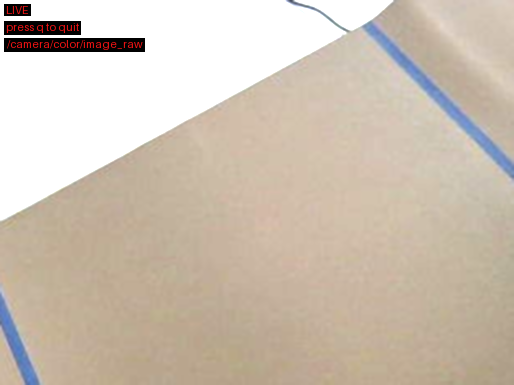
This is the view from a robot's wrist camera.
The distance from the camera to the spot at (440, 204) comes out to 23.6 in.
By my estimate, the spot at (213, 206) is 24.9 in from the camera.
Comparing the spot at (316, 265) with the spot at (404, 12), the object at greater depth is the spot at (404, 12).
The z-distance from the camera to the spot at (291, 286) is 22.9 in.
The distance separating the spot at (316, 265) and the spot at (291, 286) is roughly 1.1 in.
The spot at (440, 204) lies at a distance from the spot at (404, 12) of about 8.3 in.
